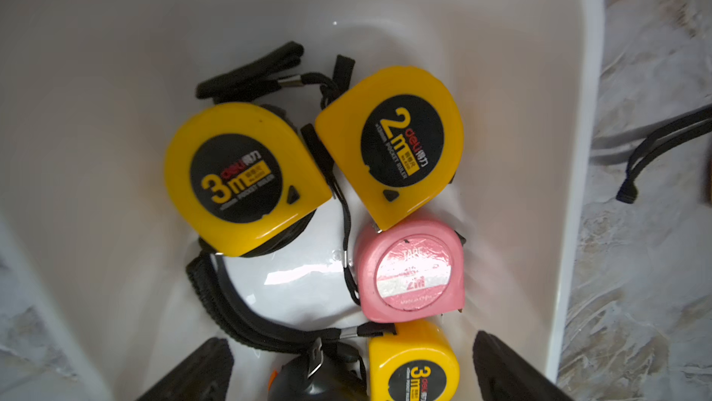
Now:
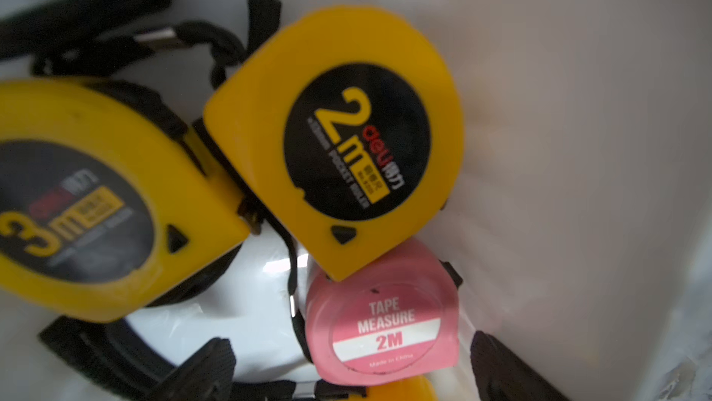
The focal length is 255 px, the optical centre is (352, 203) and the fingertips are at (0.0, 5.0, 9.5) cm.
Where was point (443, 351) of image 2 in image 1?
[453, 294]
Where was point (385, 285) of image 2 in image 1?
[413, 237]
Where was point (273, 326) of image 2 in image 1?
[326, 280]
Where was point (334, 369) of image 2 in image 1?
[375, 304]
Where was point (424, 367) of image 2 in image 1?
[439, 308]
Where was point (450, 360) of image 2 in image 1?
[458, 304]
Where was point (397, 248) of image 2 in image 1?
[422, 210]
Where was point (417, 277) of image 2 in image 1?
[434, 234]
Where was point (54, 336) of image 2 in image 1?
[194, 269]
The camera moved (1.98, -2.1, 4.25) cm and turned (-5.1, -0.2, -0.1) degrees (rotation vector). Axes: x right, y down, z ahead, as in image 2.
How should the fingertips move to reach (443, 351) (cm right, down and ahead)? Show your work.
Same point in image 1: (453, 294)
Lens distortion: small
With the camera's turn undone = (453, 294) rotated by (5.1, 0.2, 0.1) degrees = (451, 269)
Disparity in y = 269 - 351 = -82 px
Pixels from centre = 269 - 203 = 66 px
Depth = (focal length * move down - pixels from centre * move ahead) / disparity = (255 * (-2.1) - 66 * 4.25) / (-82) = (-535.5 - 280.5) / (-82) = -816 / (-82) = 10.0 cm
Right of the camera ≈ 3.5 cm
Down from the camera ≈ 5.4 cm
From the fingertips = (right, down, depth) - fingertips = (3.5, 5.4, 10.0) - (0.0, 5.0, 9.5) = (3.5, 0.4, 0.5) cm
Between the fingers? maybe
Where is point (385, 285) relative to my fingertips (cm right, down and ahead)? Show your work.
Same point in image 1: (413, 237)
Lens distortion: small
With the camera's turn undone = (413, 237) rotated by (5.1, 0.2, 0.1) degrees = (413, 214)
Disparity in y = 214 - 285 = -71 px
Pixels from centre = 214 - 203 = 11 px
Depth = (focal length * move down - pixels from centre * move ahead) / disparity = (255 * (-2.1) - 11 * 4.25) / (-71) = (-535.5 - 46.75) / (-71) = -582.25 / (-71) = 8.2 cm
Right of the camera ≈ 1.1 cm
Down from the camera ≈ 2.4 cm
From the fingertips = (right, down, depth) - fingertips = (1.1, 2.4, 8.2) - (0.0, 5.0, 9.5) = (1.1, -2.6, -1.3) cm
Between the fingers? no
